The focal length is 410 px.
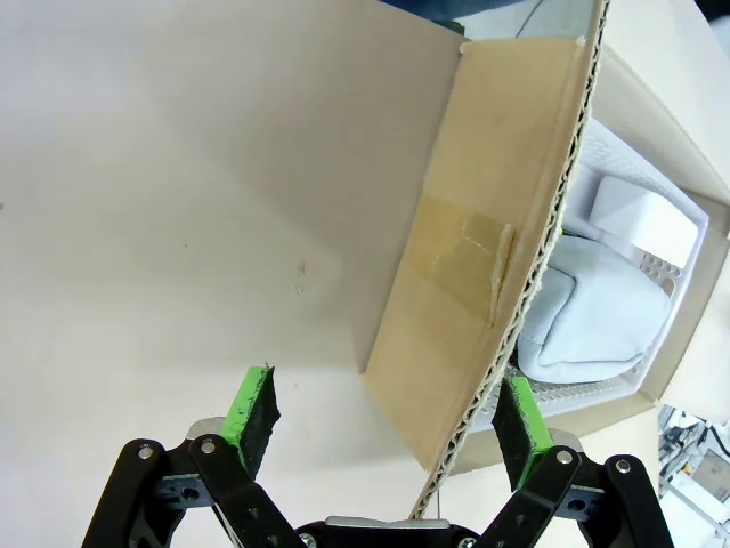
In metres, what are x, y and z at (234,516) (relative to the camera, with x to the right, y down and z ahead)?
(-0.027, 0.048, 0.071)

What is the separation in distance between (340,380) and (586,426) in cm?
23.4

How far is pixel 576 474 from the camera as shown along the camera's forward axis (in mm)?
85

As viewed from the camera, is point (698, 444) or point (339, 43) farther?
point (698, 444)

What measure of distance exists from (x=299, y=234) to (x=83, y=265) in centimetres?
13.3

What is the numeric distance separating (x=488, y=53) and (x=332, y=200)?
0.131 m

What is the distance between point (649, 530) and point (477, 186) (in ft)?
0.592

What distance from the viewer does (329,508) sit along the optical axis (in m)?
0.372

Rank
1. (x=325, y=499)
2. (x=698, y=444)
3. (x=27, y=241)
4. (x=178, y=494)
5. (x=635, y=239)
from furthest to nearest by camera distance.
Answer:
1. (x=698, y=444)
2. (x=325, y=499)
3. (x=635, y=239)
4. (x=27, y=241)
5. (x=178, y=494)

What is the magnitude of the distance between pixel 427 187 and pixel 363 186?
0.043 meters

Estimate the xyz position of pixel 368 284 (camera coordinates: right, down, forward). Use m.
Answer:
(0.002, 0.003, 0.283)

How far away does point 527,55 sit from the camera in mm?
179

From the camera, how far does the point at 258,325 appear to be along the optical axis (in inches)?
10.30

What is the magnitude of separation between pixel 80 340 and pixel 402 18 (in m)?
0.280

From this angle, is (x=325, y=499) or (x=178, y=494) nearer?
(x=178, y=494)

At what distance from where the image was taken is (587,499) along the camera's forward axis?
8.5 centimetres

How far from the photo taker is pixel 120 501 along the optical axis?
71mm

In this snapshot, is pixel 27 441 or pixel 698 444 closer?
pixel 27 441

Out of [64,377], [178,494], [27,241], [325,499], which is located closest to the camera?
[178,494]

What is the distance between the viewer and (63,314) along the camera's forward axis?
20.3 centimetres

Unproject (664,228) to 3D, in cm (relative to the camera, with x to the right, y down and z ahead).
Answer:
(25.8, -4.4, 29.0)

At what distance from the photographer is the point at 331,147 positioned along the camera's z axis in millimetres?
235

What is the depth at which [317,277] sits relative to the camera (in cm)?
26.5
